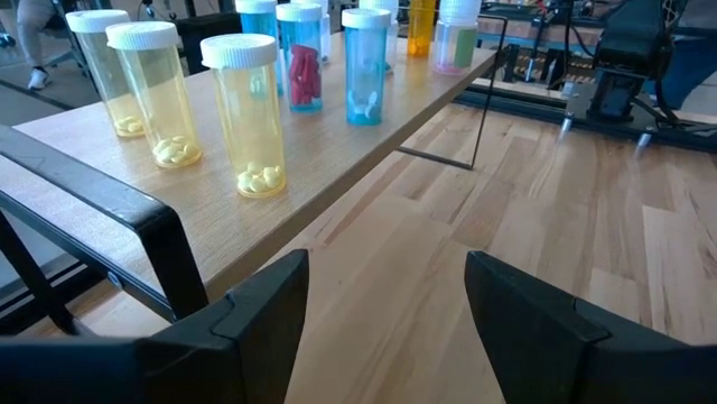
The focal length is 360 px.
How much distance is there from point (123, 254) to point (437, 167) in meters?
0.404

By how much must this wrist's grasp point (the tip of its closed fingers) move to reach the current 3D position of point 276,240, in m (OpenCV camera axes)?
(-0.043, -0.005, 0.032)

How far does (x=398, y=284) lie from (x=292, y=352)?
232 mm

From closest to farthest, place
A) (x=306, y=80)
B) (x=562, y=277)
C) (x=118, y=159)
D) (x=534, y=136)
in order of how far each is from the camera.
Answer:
1. (x=118, y=159)
2. (x=306, y=80)
3. (x=562, y=277)
4. (x=534, y=136)

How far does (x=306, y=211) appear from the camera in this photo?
15.5 centimetres

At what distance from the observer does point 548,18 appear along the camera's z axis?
4.776 feet

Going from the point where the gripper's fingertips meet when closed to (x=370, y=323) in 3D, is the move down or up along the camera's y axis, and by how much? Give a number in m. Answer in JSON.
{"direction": "down", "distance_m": 0.073}

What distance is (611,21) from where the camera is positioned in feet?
1.725

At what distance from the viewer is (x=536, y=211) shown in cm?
40.3

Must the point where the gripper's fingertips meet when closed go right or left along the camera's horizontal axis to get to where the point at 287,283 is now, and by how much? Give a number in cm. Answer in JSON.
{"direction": "left", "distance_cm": 2.7}

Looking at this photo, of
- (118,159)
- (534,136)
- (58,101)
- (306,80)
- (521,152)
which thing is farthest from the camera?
(58,101)

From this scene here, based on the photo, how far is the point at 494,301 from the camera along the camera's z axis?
0.088 meters

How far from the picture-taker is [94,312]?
0.281 m

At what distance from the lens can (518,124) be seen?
60.6 centimetres

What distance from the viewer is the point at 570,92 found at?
2.189ft

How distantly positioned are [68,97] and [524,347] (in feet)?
11.991

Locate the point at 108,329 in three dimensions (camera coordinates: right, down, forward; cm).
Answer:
(-19.0, 9.3, 26.9)

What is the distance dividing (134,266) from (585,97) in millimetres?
723

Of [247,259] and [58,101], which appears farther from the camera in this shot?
[58,101]

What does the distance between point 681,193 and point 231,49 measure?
535 millimetres

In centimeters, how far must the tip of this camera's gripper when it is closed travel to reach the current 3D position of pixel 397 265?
22.6

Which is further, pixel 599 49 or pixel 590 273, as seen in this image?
pixel 599 49

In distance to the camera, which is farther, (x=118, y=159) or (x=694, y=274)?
(x=694, y=274)

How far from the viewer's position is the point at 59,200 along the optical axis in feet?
0.496

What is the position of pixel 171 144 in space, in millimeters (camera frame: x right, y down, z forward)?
(-92, -30, 175)

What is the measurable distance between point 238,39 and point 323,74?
0.619 ft

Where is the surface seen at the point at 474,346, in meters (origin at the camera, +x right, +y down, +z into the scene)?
(0.084, 0.103, 0.265)
